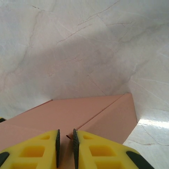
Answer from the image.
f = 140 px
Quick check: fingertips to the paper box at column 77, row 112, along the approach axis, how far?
Around 4.9 centimeters
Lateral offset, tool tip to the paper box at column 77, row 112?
Right 1.1 centimeters
